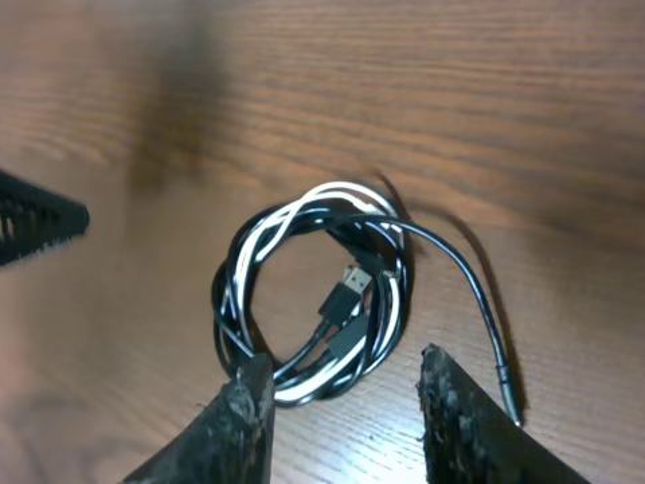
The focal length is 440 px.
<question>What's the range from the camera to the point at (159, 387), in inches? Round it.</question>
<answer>12</answer>
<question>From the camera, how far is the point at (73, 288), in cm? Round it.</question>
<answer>36</answer>
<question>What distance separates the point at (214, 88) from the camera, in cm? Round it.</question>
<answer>34</answer>
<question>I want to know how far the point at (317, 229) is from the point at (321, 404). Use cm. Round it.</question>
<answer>10</answer>
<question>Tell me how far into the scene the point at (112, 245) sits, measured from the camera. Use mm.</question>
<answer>350</answer>
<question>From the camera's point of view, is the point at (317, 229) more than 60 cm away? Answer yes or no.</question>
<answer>No</answer>
